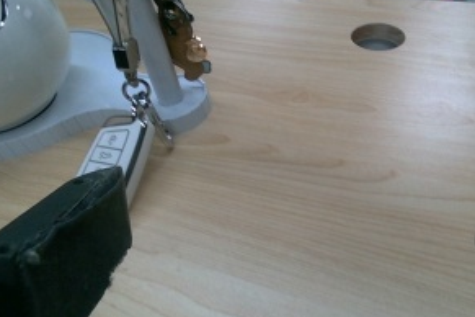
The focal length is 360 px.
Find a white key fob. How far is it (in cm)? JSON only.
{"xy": [121, 146], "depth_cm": 21.7}
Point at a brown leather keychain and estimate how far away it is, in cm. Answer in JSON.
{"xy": [183, 43], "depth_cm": 25.2}
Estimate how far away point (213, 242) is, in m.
0.20
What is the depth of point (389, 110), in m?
0.27
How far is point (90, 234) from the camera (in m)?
0.07
